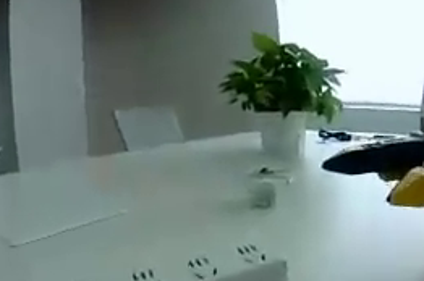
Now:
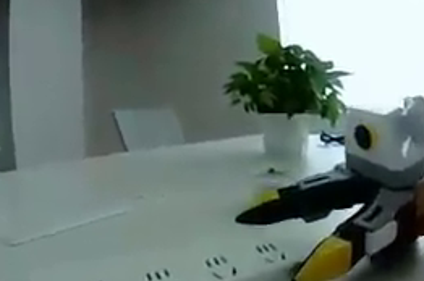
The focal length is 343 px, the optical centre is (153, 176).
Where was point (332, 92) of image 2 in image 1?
[328, 90]
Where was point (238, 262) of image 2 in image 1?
[219, 263]
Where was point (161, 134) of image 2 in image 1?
[161, 133]
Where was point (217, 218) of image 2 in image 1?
[209, 218]
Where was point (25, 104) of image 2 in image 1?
[26, 104]
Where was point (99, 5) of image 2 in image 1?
[98, 5]
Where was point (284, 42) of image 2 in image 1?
[281, 40]
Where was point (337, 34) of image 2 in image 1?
[336, 30]
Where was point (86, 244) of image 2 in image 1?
[84, 245]
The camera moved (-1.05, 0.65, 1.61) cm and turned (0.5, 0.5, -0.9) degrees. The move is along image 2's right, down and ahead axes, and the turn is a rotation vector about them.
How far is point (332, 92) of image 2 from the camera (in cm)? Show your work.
Same point in image 1: (328, 90)
Lens distortion: too large to triangulate
Depth by eye ≈ 88.4 cm
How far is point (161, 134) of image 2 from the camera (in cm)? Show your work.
Same point in image 1: (161, 133)
Lens distortion: small
With the camera's turn undone = (161, 133) rotated by (-0.5, -0.5, 0.9) degrees = (159, 136)
Shift in x = 159 − 161 = -2 px, too small to triangulate
Depth by eye ≈ 165.9 cm
